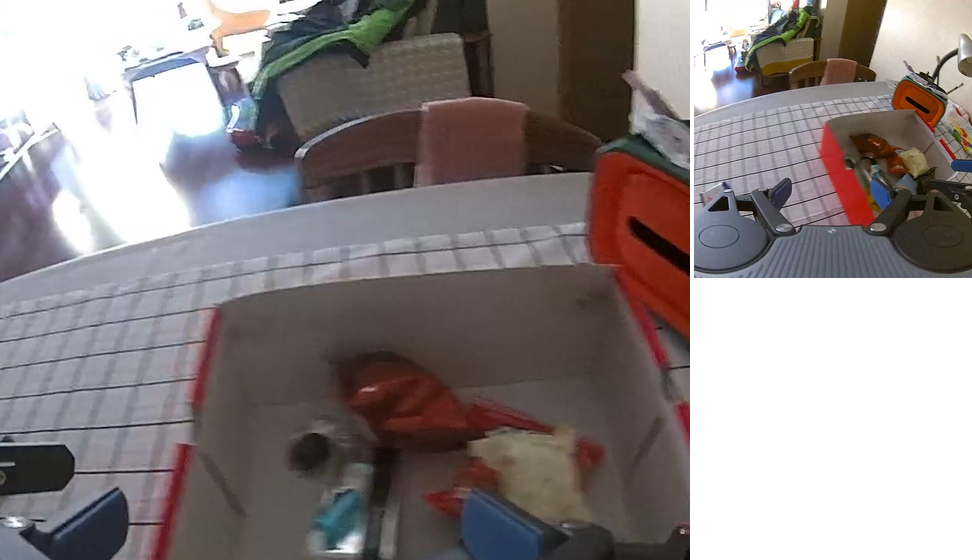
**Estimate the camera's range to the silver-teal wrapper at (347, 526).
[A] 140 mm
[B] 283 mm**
[B] 283 mm

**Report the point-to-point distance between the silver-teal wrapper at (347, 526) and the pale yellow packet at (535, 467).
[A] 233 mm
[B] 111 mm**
[B] 111 mm

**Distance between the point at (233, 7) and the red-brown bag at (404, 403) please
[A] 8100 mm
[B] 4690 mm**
[B] 4690 mm

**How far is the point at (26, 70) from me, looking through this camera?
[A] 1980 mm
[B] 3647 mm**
[B] 3647 mm

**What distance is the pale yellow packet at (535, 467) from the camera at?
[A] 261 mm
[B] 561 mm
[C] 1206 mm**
[A] 261 mm

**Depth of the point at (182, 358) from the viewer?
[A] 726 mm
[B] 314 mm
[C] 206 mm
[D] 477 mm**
[D] 477 mm

